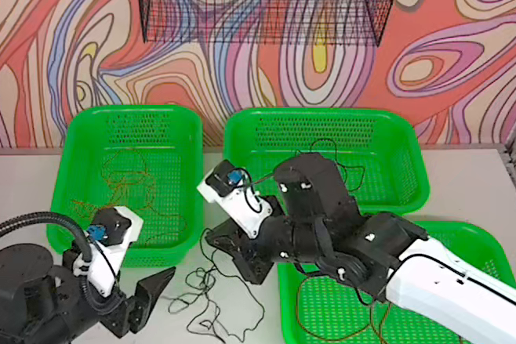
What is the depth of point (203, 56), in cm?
112.0
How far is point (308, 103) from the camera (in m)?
1.214
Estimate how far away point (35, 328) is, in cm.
53.2
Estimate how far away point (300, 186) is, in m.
0.604
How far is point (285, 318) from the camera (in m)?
0.876
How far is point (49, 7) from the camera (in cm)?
103.1
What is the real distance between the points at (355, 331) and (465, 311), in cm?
46.2
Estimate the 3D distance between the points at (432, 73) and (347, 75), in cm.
17.1
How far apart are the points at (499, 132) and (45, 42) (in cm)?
98.1
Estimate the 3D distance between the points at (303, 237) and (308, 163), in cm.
8.8
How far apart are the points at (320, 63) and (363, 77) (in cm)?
9.8
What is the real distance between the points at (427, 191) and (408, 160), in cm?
8.1
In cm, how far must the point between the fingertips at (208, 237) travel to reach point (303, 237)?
17.3
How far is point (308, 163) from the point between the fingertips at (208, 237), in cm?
21.9
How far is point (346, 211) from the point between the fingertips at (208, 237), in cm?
22.5
